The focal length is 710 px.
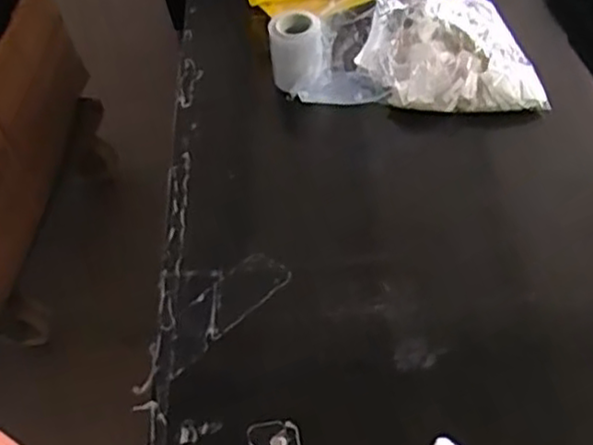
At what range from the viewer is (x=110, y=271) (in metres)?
1.711

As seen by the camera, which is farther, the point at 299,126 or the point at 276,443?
the point at 299,126

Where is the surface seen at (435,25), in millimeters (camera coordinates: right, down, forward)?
(142, -201, 739)

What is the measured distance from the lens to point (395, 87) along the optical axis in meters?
0.681

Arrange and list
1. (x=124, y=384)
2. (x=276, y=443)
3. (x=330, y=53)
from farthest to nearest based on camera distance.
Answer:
1. (x=124, y=384)
2. (x=330, y=53)
3. (x=276, y=443)

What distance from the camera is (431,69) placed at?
2.208 feet

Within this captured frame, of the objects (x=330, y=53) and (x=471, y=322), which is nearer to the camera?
(x=471, y=322)

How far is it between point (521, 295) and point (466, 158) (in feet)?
0.536

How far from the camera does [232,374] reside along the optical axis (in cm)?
53.5

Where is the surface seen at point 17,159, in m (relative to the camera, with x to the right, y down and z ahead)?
(-0.486, -0.108, 1.265)

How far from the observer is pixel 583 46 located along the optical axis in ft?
2.470

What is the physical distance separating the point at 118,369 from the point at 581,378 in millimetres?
1240

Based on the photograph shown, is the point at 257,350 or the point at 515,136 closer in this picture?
the point at 257,350

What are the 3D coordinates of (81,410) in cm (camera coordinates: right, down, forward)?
(-46.2, 40.4, 152.3)

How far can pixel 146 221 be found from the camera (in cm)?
180.8

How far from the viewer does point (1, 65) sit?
1228 mm

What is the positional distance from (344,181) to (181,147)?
6.33 inches

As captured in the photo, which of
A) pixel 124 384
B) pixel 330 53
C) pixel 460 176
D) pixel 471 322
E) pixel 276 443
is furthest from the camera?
pixel 124 384

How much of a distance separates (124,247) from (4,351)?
38.2cm

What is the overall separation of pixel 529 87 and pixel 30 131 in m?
0.923

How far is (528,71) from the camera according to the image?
69.7cm

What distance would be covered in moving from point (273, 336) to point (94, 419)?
3.643 ft

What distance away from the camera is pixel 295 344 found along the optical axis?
54.9 cm
